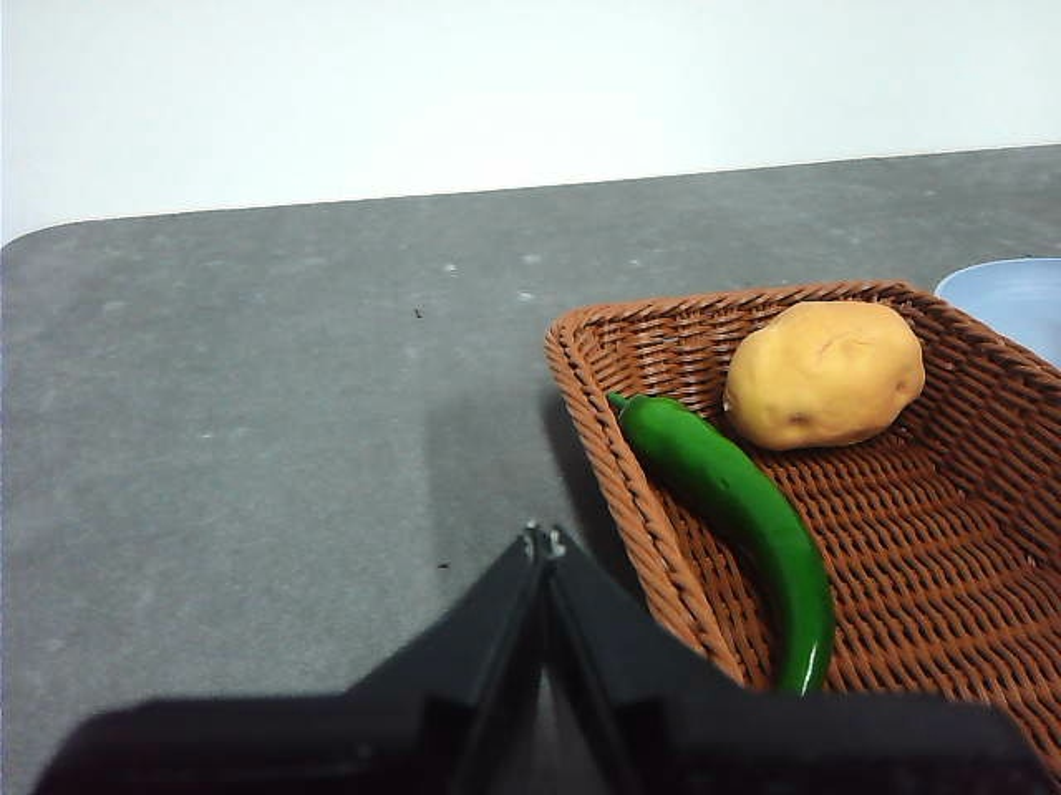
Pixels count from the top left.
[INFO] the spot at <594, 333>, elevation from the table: 5.5 cm
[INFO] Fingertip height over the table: 12.3 cm
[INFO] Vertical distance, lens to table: 21.5 cm
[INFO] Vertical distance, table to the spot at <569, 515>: 0.0 cm
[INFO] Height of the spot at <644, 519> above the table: 6.3 cm
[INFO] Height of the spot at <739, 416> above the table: 3.6 cm
